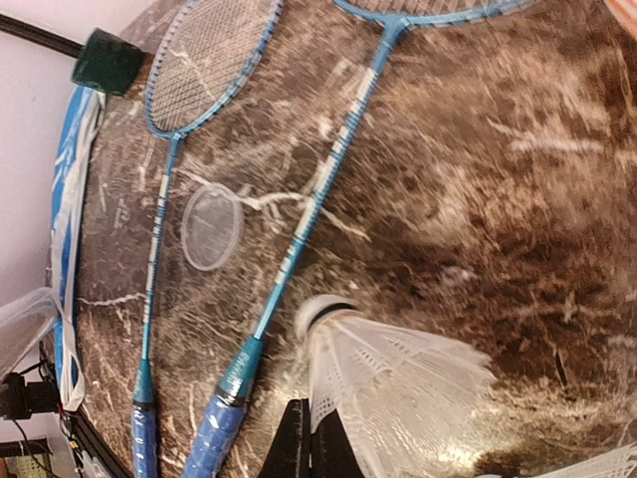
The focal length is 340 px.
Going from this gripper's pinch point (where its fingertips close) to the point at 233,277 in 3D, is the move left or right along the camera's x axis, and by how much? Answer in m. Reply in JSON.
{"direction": "left", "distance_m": 0.054}

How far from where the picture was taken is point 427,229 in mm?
163

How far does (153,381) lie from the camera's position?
0.287 metres

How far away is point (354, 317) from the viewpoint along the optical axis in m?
0.178

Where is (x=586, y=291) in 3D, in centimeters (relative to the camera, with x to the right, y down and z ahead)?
(12.2, 2.3, 11.4)

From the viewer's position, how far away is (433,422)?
0.472 feet

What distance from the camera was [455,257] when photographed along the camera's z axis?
6.02 inches

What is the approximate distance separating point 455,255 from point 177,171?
0.828 ft

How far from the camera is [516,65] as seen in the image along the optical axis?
0.141 metres

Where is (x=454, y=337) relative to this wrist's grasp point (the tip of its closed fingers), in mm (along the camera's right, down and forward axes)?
(69, -6, 54)

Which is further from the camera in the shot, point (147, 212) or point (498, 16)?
point (147, 212)

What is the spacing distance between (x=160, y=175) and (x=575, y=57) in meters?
0.350

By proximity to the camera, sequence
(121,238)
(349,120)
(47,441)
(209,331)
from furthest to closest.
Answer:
(47,441)
(121,238)
(209,331)
(349,120)

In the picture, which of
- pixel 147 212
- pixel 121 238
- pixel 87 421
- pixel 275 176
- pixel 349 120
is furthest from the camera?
pixel 87 421

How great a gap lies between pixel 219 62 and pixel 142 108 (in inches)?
6.16

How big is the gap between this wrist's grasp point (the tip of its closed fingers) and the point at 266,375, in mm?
125

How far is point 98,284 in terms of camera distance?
1.282ft

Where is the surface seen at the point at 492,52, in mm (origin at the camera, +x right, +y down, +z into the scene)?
(100, -102, 149)

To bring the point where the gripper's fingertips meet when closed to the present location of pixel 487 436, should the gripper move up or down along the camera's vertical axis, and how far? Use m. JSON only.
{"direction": "down", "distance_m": 0.042}

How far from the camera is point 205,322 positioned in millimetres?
250

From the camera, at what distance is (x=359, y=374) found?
15.7cm

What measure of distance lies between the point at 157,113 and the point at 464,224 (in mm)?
332

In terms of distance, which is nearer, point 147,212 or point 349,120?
point 349,120

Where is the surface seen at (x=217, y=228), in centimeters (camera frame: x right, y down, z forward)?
(-7.0, -0.8, 25.3)

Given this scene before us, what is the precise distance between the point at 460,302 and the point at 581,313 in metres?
0.059

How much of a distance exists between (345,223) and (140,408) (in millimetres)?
253

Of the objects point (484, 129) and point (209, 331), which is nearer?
point (484, 129)
